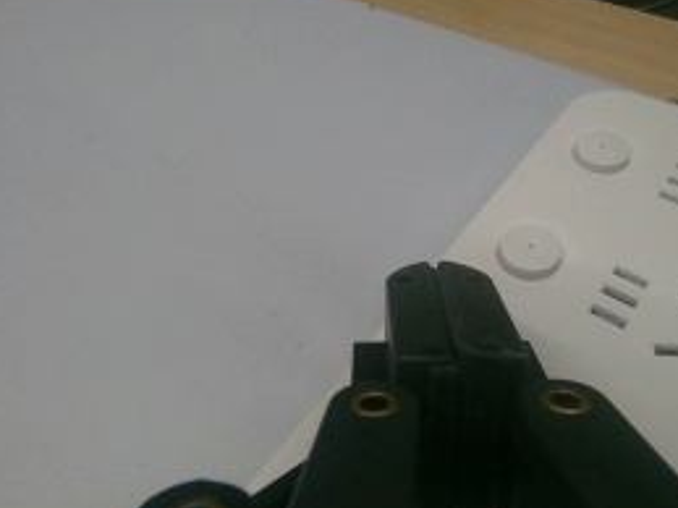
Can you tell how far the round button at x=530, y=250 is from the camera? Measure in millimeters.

approximately 129 millimeters

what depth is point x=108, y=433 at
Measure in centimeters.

approximately 14.6 centimeters

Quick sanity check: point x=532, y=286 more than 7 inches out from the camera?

nope

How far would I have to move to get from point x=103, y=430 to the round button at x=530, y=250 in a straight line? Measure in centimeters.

approximately 11.6 centimeters

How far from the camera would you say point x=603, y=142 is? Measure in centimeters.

approximately 15.0 centimeters

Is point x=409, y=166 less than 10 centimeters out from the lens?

nope

